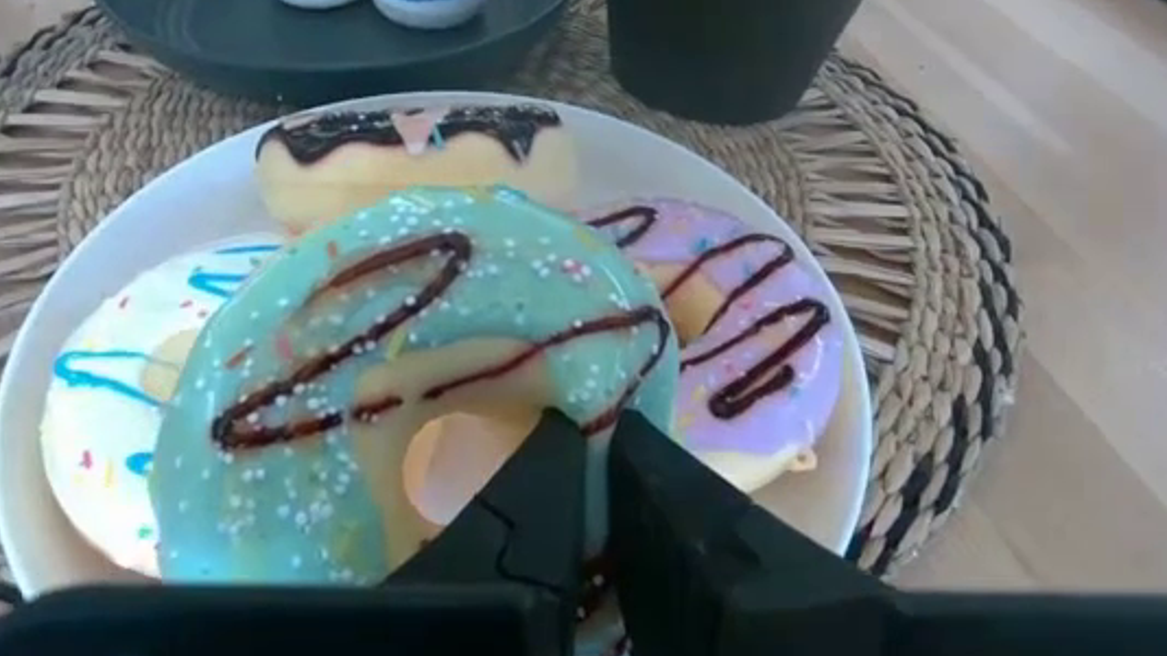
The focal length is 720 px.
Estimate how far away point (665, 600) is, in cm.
7.7
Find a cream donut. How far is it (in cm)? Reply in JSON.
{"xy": [123, 353], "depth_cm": 14.7}
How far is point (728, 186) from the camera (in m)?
0.209
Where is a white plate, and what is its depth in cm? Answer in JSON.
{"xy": [195, 206], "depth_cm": 20.2}
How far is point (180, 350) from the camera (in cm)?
15.0
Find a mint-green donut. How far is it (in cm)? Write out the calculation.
Pixel: (453, 305)
Edge pixels: (167, 414), (676, 349)
Apparent span = sqrt((676 - 167)^2 + (414 - 349)^2) = 513 px
Real span ≈ 7.5 cm
Depth = focal length * real span / apparent span = 720 * 7.5 / 513 = 10.5 cm
